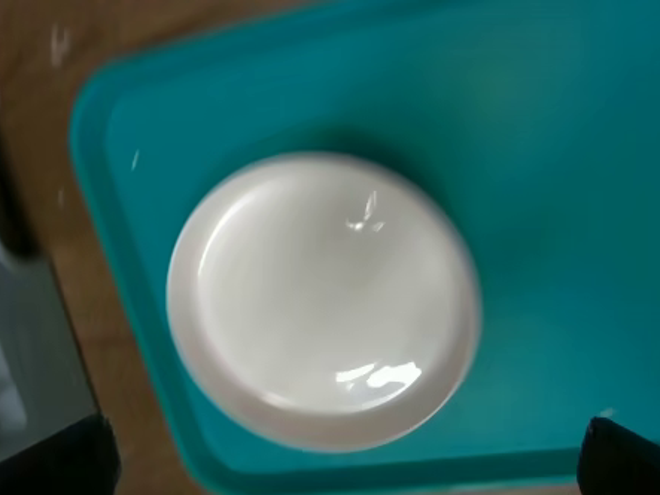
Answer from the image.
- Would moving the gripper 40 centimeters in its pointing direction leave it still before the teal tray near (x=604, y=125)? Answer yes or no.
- no
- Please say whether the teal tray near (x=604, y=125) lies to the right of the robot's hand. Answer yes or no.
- yes
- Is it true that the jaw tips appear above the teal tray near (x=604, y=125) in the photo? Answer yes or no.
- no
